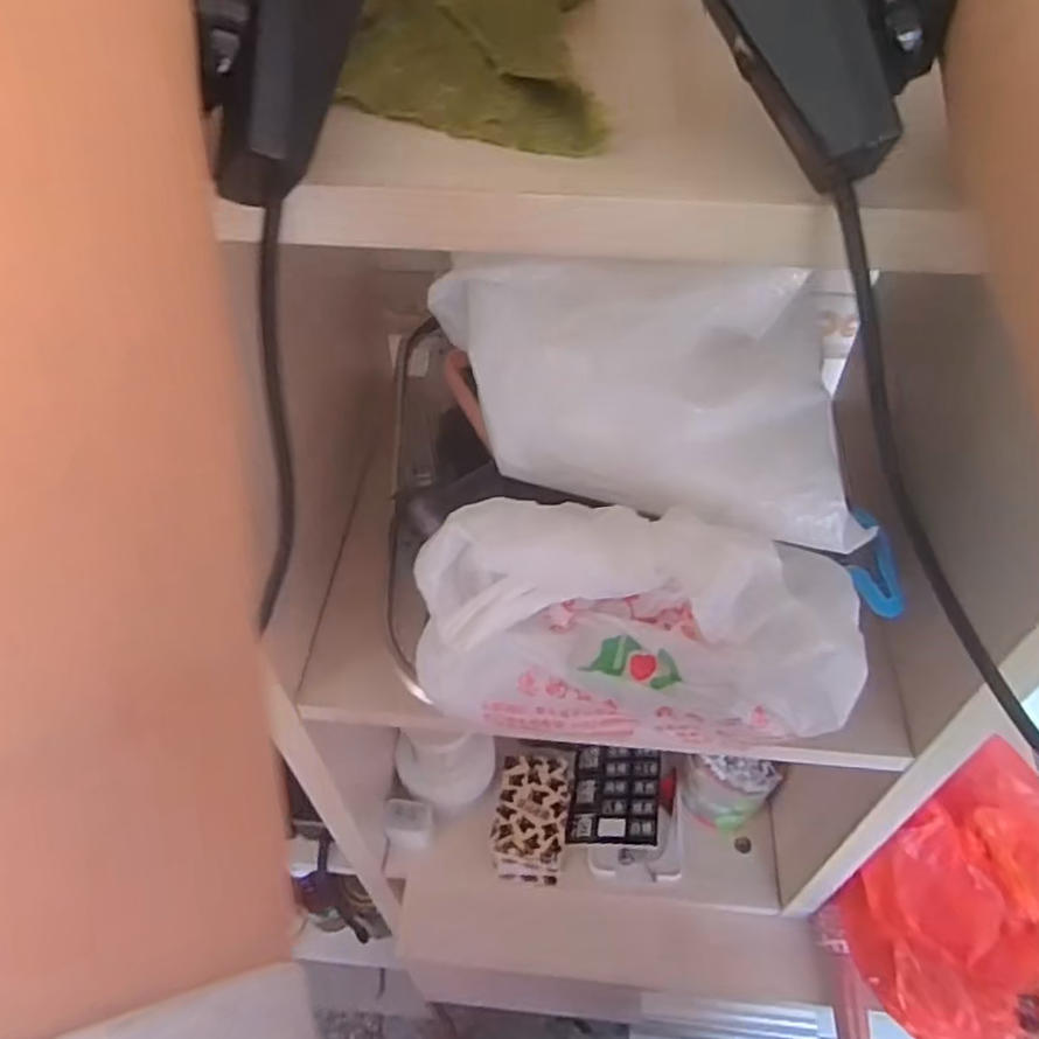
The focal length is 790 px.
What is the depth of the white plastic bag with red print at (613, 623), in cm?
34.0
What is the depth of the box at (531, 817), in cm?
71.1
